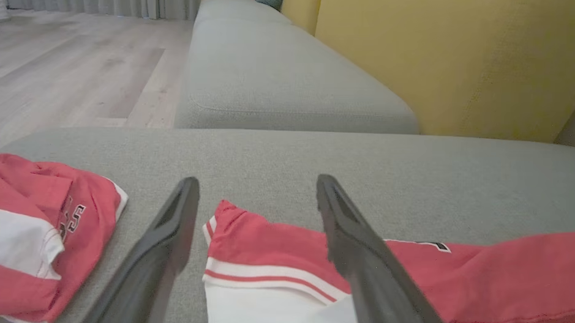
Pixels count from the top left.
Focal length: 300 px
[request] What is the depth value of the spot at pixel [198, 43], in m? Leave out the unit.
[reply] 1.019
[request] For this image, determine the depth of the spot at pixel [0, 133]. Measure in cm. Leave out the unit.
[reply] 95.0
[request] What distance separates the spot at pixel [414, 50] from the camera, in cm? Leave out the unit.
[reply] 82.1
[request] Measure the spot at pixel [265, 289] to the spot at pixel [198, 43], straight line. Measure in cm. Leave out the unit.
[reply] 100.3
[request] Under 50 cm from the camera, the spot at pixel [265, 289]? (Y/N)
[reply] Y
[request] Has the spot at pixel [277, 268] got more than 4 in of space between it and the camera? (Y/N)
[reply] Y
